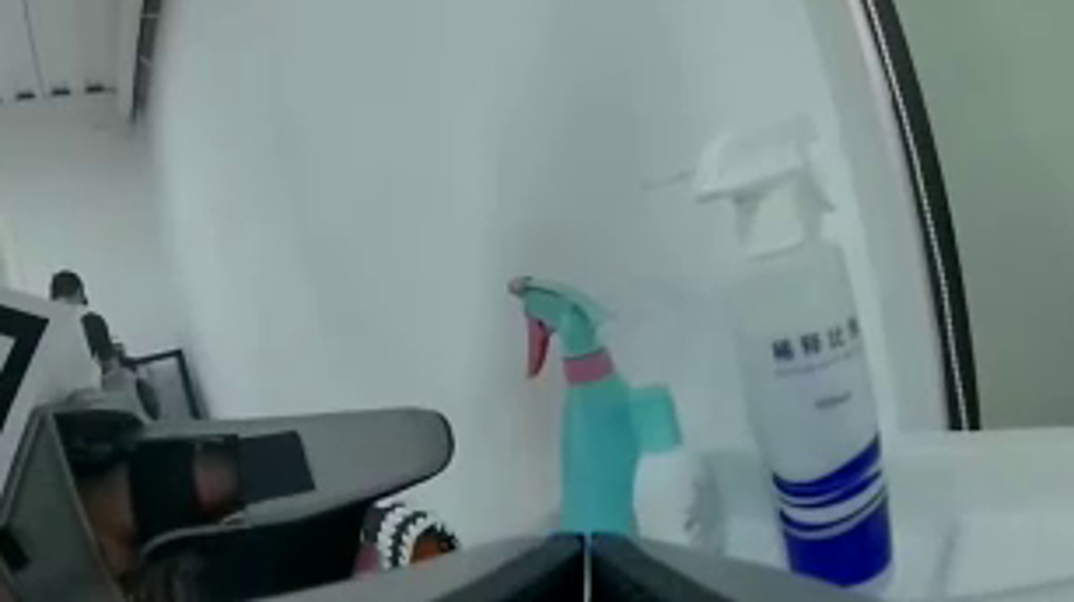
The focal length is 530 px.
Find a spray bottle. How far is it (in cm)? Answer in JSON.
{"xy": [809, 404], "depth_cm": 22.4}
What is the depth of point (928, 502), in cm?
24.6
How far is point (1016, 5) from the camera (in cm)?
33.1
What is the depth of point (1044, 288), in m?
0.360
